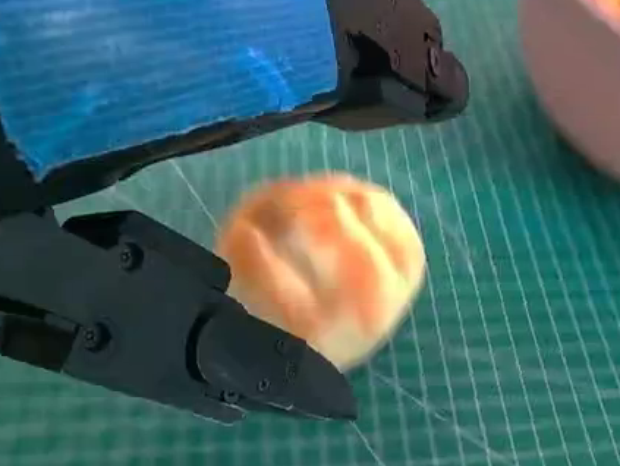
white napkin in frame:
No.
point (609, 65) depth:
19.5 centimeters.
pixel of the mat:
(544, 343)
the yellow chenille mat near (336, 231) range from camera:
Not found.
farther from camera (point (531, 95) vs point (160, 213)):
Point (531, 95).
